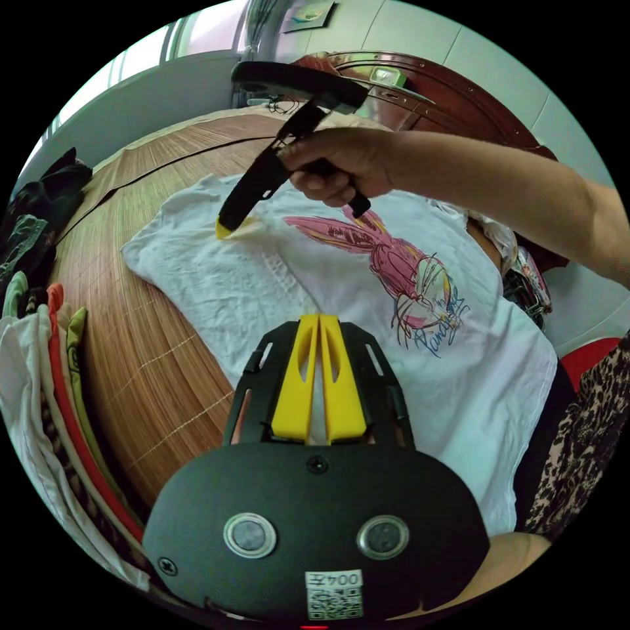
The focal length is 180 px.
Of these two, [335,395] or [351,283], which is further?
[351,283]

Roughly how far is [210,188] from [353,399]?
0.419 m

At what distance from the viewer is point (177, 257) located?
0.193 m

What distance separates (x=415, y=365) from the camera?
206 mm

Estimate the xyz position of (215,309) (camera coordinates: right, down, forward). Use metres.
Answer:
(-0.111, -0.013, 0.183)

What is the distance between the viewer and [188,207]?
245 mm

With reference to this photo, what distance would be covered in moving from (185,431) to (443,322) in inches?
13.99

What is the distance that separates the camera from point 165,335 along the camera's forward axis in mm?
169

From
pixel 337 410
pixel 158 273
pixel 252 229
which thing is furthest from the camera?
pixel 252 229

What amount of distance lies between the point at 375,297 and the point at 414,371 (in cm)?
10.8

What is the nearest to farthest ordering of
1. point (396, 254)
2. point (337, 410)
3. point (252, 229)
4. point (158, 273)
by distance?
point (337, 410) < point (158, 273) < point (252, 229) < point (396, 254)

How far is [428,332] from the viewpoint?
0.761ft

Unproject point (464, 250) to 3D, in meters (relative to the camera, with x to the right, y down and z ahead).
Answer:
(0.353, -0.170, 0.342)

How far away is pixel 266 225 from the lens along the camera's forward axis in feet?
0.846

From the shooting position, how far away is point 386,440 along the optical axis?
2.22 inches

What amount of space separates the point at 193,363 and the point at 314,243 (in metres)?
0.226

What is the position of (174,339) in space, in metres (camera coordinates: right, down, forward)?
(-0.160, 0.021, 0.171)

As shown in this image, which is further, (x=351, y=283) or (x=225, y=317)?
(x=351, y=283)

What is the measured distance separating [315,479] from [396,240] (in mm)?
355

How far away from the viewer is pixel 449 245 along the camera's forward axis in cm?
33.4

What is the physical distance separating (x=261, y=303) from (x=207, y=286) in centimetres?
7.0

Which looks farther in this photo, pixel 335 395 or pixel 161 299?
pixel 161 299

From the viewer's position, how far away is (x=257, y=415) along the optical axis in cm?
6.3
